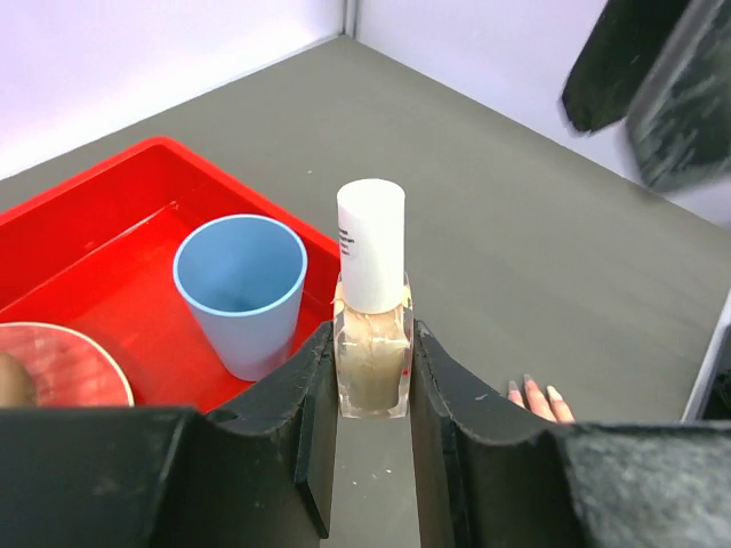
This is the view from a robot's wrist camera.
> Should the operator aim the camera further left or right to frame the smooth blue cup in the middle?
Left
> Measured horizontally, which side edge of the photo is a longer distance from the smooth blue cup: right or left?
Right
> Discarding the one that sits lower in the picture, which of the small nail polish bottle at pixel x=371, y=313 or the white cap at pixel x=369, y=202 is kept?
The white cap
